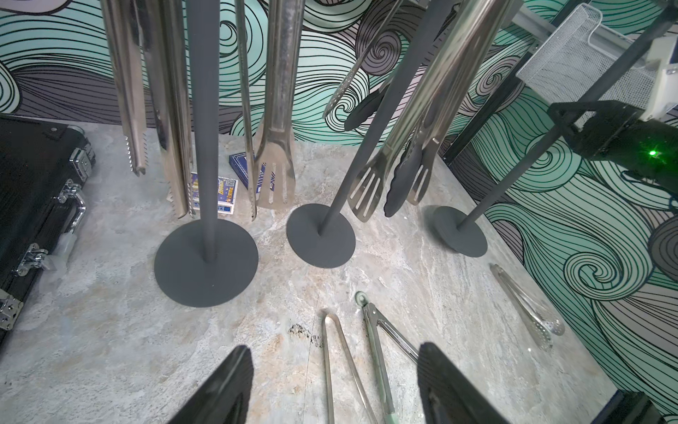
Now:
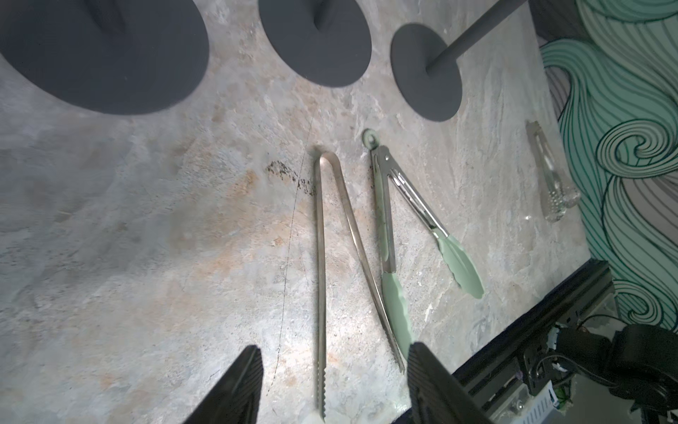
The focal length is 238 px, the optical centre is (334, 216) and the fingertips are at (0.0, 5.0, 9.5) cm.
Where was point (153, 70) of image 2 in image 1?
[227, 277]
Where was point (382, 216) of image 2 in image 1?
[376, 360]
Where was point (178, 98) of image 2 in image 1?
[238, 292]
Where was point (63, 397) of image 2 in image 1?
out of view
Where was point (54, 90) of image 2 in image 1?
[175, 298]
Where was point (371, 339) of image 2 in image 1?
out of view
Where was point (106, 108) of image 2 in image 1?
[199, 304]
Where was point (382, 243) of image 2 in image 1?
[380, 385]
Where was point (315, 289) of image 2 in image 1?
out of view
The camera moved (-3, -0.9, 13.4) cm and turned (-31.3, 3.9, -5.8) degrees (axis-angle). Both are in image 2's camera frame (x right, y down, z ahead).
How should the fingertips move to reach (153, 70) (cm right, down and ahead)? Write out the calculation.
Same point in image 1: (227, 277)
Lens distortion: small, but non-square pixels can throw off triangulation
Depth by eye ≈ 20.4 cm
Right of the camera ≈ -15.6 cm
Down from the camera ≈ -11.8 cm
Offset = (right, down, depth) − fingertips = (-15.6, -11.8, 20.4) − (0.0, 5.0, 9.5) = (-15.6, -16.8, 10.9) cm
Between the fingers? no
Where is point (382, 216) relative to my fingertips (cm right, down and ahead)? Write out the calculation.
Same point in image 1: (376, 360)
Lens distortion: small
Without the rotation = (376, 360) rotated by (31.3, -3.9, 5.8) degrees = (348, 217)
Disparity in x = 348 − 382 = -34 px
Pixels from centre = 348 − 334 = 14 px
Depth = (focal length × move right − pixels from centre × move ahead) ÷ disparity = (238 × (-3) − 14 × 13.4) ÷ (-34) = (-714 − 187.6) ÷ (-34) = -901.6 ÷ (-34) = 26.5 cm
Right of the camera = (x − centre x) × depth ÷ focal length = (382 − 334) × 26.5 ÷ 238 = 5.3 cm
Down from the camera = (y − centre y) × depth ÷ focal length = (216 − 216) × 26.5 ÷ 238 = 0.0 cm
Offset = (right, down, depth) − fingertips = (5.3, 0.0, 26.5) − (0.0, 5.0, 9.5) = (5.3, -5.0, 17.0) cm
Between the fingers? no
